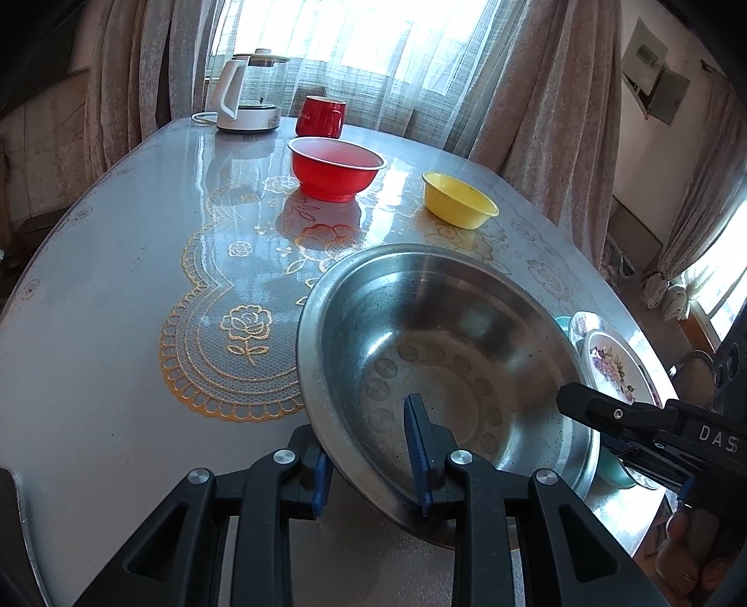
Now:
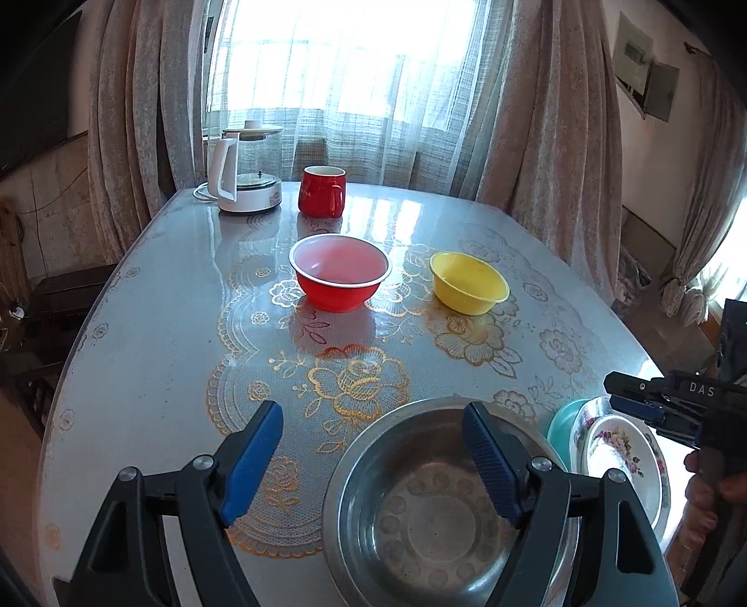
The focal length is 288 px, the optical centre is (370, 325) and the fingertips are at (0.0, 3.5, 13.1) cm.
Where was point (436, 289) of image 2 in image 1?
[427, 202]
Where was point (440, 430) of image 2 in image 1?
[433, 283]
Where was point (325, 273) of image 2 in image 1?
[322, 157]
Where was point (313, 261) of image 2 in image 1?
[310, 149]
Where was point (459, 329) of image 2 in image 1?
[448, 235]
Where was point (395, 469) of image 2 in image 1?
[383, 324]
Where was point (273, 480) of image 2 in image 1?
[241, 327]
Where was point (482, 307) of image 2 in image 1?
[472, 219]
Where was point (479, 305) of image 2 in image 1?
[469, 216]
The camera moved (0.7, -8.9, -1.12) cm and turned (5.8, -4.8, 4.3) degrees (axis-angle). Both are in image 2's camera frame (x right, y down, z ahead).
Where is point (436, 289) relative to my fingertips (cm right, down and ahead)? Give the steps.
In image 1: (427, 202)
Lens distortion: too large to triangulate
Estimated depth: about 36.9 cm
Right of the camera: about 8.6 cm
Down from the camera: about -4.8 cm
Offset = (right, down, depth) - fingertips = (8.6, -4.8, 36.9) - (0.0, 3.5, 13.1) = (8.6, -8.3, 23.8) cm
Between the fingers? no
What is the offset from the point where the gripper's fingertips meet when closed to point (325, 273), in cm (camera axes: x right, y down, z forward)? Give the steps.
In image 1: (322, 157)
Lens distortion: too large to triangulate
Estimated depth: about 36.0 cm
Right of the camera: about -5.8 cm
Down from the camera: about -6.7 cm
Offset = (right, down, depth) - fingertips = (-5.8, -6.7, 36.0) - (0.0, 3.5, 13.1) = (-5.8, -10.2, 22.9) cm
Between the fingers? no
